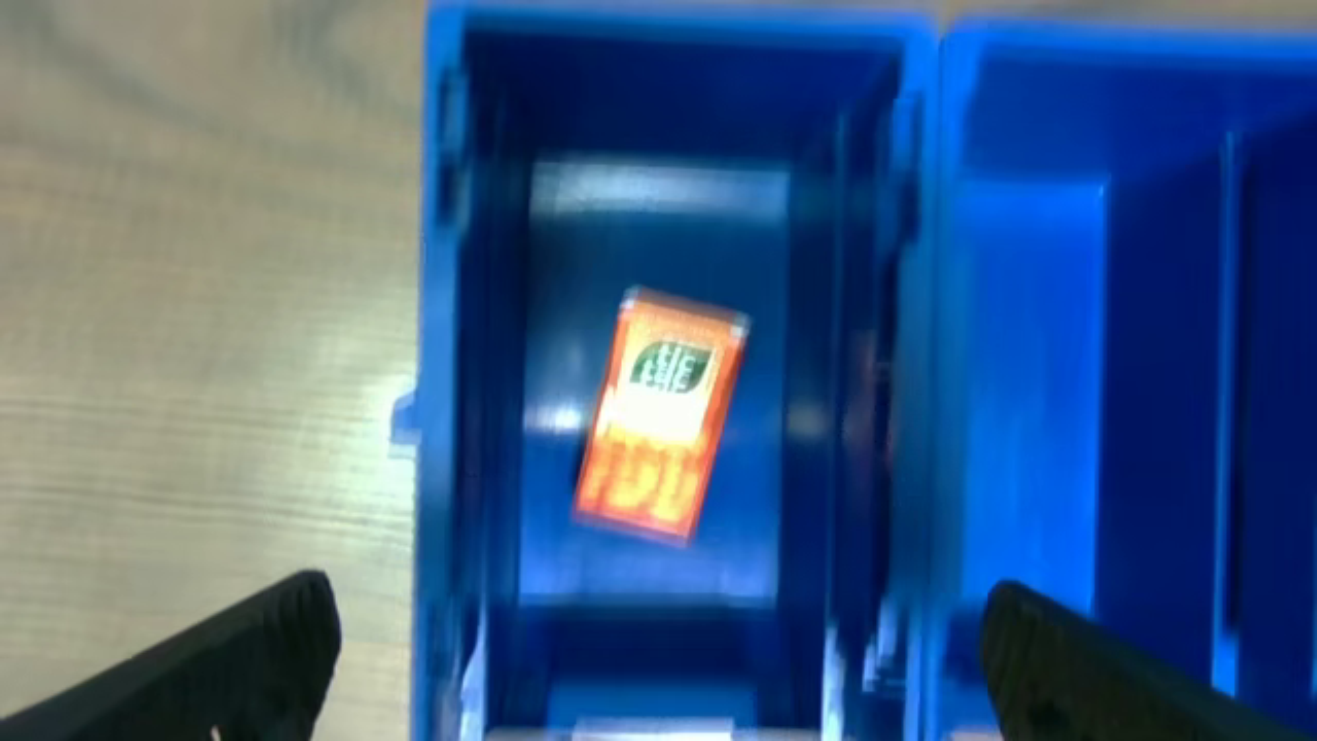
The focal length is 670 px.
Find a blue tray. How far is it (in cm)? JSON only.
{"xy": [984, 206], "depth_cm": 21.2}
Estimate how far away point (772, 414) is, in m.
0.21
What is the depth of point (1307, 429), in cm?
15.2
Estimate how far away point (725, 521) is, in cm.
21.0
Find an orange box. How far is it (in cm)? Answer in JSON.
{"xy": [680, 338], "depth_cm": 18.4}
